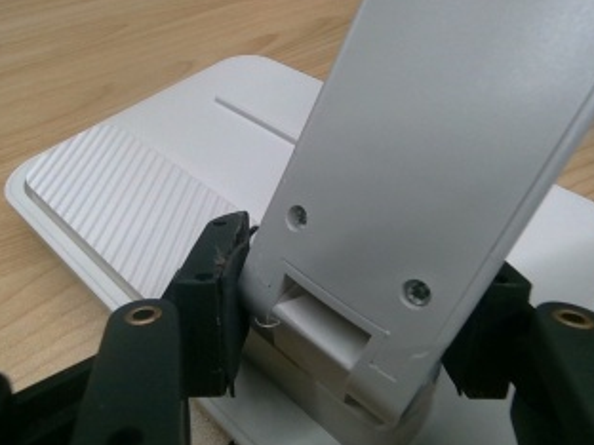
Measured from the camera, the spot at pixel (368, 23) is 63mm away.
The camera depth at the spot at pixel (366, 248) is 68mm.
From the viewpoint of this photo, the spot at pixel (151, 339) is 60mm away.
The distance from the camera to the spot at pixel (579, 244) is 119mm.
The photo places the spot at pixel (33, 94) at a depth of 202mm.
Of the spot at pixel (90, 225) and the spot at pixel (539, 366), the one in front from the camera's view is the spot at pixel (539, 366).
